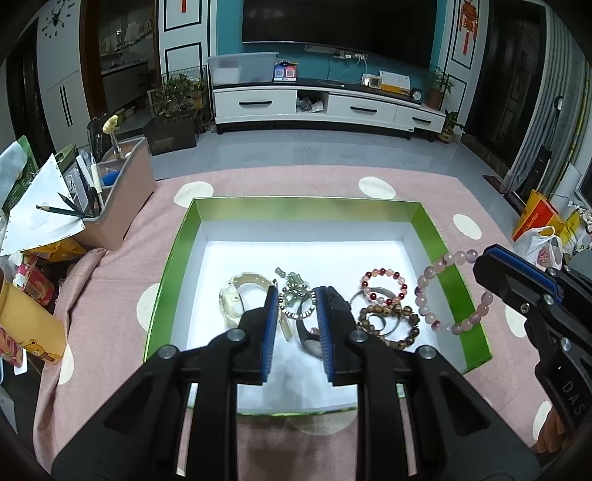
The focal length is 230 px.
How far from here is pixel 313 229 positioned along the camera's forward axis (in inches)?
10.87

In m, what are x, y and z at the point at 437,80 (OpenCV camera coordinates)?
(1.383, -1.504, 1.505)

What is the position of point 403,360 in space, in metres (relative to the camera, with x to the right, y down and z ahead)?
(0.039, 0.046, 0.067)

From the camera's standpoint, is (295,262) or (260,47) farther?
(260,47)

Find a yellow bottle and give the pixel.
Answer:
(26, 322)

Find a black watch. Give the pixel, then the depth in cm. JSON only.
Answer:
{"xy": [311, 337], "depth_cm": 18.1}

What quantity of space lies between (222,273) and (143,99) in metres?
3.739

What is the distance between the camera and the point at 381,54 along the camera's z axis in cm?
138.2

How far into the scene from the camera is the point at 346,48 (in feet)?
4.425

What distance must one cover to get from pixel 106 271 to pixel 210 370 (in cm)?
29.8

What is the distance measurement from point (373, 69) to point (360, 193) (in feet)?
6.180

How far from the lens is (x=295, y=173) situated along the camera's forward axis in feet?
1.326

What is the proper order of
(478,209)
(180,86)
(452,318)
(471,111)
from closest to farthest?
(452,318)
(478,209)
(180,86)
(471,111)

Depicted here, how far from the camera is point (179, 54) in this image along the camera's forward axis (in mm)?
1210

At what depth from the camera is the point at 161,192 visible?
14.05 inches

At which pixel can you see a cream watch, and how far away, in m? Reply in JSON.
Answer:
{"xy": [237, 296], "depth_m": 0.192}

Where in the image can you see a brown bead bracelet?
[392, 326]

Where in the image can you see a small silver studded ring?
(287, 313)

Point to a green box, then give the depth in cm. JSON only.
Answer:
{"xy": [307, 202], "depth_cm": 24.6}

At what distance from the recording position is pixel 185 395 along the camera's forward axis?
59mm

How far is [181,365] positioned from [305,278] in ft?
0.652

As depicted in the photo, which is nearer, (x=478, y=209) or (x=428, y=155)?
(x=478, y=209)

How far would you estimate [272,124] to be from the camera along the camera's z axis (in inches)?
63.66
